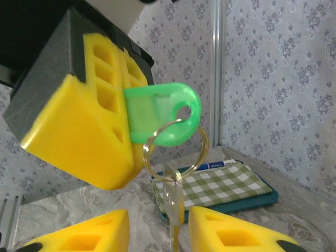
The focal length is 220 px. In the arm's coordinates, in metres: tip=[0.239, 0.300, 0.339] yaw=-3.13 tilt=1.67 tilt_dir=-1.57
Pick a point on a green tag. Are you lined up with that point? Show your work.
Green tag: at (159, 115)
Where the gripper would land if it went straight down: (159, 218)
Gap right in the image ≈ 0.003 m
Gap up in the image ≈ -0.001 m
Image right, in the arm's axes = (cos(yaw), sin(yaw)) = (cos(-3.13), sin(-3.13)) = (-1.000, -0.012)
Image up, in the arm's axes = (-sin(yaw), cos(yaw)) = (0.012, -1.000)
Move = gap right × image right + gap up × image up = 0.003 × (-1.000, -0.012) + (-0.001) × (0.012, -1.000) = (-0.003, 0.001) m
Goal = tip + move = (0.239, 0.300) + (-0.003, 0.001) = (0.236, 0.301) m
Length of the move = √((-0.003)² + 0.001²) = 0.003 m
Lined up (within 0.02 m)? 0.003 < 0.02, so yes
